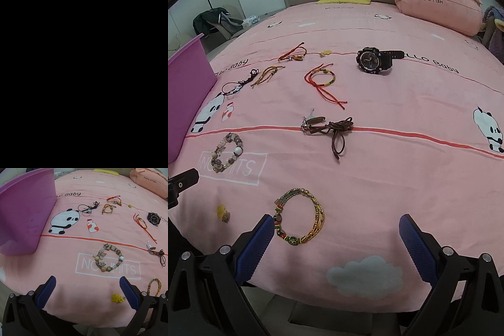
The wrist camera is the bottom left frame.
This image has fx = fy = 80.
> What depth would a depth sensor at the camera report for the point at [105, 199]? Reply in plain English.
The point at [105, 199] sits about 29.0 centimeters away.
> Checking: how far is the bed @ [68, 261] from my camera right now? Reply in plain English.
Roughly 17.3 centimeters from the viewpoint.
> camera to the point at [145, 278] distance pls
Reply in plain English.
Approximately 14.2 centimeters.
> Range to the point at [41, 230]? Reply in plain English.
Approximately 21.0 centimeters.
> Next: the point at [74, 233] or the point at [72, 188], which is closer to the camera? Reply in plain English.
Should be the point at [74, 233].
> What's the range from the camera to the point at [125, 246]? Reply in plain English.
18.2 centimeters or so.
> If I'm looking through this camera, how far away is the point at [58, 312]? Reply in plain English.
The depth is 12.9 centimeters.
